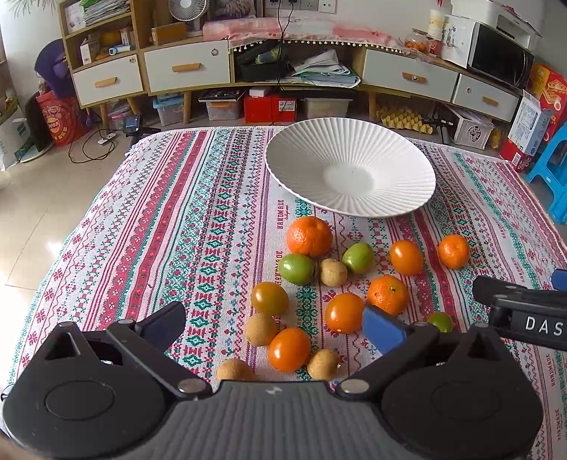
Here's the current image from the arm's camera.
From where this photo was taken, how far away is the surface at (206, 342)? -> 208 millimeters
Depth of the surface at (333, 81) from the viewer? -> 983 millimeters
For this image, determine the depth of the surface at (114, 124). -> 1099 millimeters
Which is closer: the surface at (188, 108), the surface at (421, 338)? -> the surface at (421, 338)
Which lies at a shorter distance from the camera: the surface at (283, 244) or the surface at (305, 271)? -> the surface at (305, 271)
